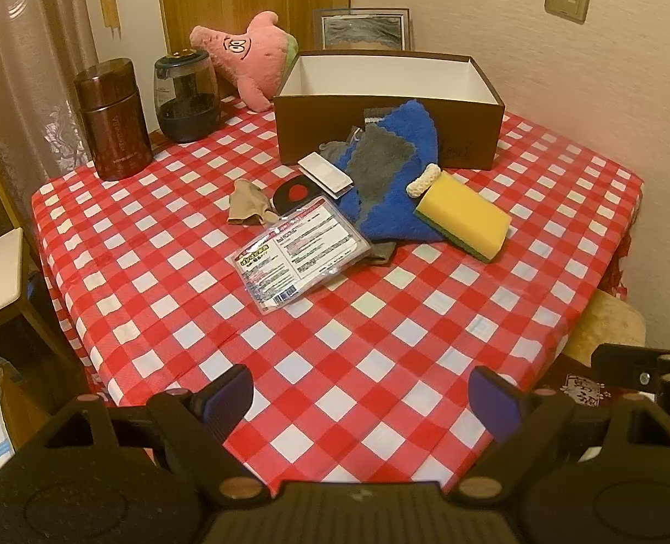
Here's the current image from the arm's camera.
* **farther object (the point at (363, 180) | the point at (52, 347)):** the point at (52, 347)
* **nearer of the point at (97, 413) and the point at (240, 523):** the point at (240, 523)
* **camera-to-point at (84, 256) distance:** 495 millimetres
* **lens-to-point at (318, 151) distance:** 609 millimetres
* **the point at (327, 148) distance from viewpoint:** 565 millimetres
